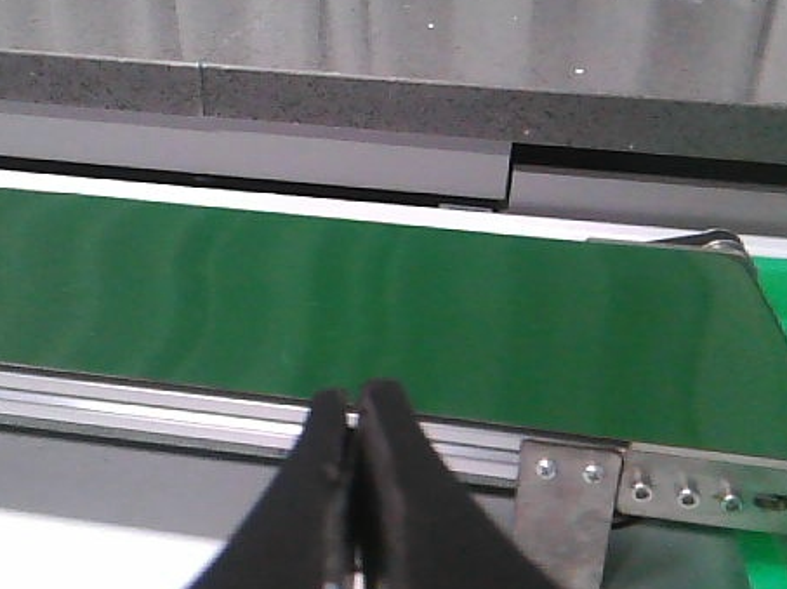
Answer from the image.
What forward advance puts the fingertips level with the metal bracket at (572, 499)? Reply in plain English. Along the tool axis, the metal bracket at (572, 499) sits beyond the tool tip by 14.8 centimeters.
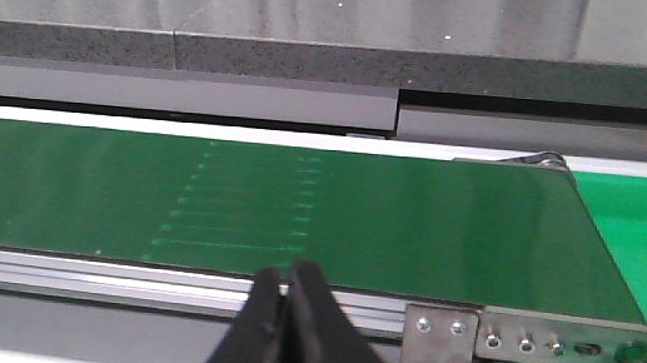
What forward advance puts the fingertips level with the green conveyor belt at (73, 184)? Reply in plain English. Along the tool axis, the green conveyor belt at (73, 184) sits beyond the tool tip by 24.9 centimeters.
